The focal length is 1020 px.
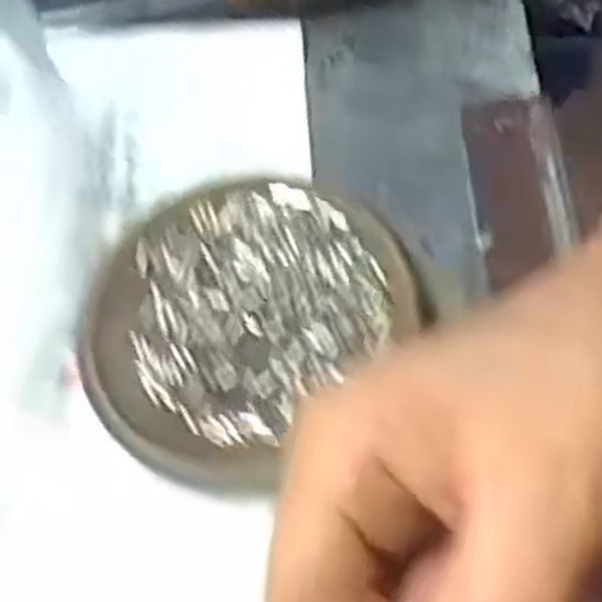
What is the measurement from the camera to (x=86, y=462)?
1.168 ft

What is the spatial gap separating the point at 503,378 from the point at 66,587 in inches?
7.77

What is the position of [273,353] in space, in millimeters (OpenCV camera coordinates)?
(-10, 18, 354)

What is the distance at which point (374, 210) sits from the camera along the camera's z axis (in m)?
0.37

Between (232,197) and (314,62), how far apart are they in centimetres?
7.5

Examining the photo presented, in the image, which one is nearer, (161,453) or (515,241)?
(161,453)

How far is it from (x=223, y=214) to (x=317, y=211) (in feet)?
0.11

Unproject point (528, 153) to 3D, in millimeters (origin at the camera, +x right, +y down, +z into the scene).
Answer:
(87, -57, 388)

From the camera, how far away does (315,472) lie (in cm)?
21.1

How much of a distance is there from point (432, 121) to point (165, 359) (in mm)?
142

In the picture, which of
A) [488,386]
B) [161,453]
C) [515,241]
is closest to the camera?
[488,386]

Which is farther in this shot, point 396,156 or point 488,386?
point 396,156

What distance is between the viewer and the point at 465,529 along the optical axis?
0.653ft

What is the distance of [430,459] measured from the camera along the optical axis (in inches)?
8.04

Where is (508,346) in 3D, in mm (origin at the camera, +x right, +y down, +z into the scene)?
(43, 10, 212)

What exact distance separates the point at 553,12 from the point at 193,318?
0.80 meters

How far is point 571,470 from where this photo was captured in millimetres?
199

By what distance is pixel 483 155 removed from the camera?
38.9 cm

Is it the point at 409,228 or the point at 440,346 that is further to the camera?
the point at 409,228

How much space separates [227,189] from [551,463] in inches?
7.89

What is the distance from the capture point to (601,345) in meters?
0.22

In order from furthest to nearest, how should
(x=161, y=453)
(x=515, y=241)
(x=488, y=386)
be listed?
1. (x=515, y=241)
2. (x=161, y=453)
3. (x=488, y=386)

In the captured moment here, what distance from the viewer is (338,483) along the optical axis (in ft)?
0.68
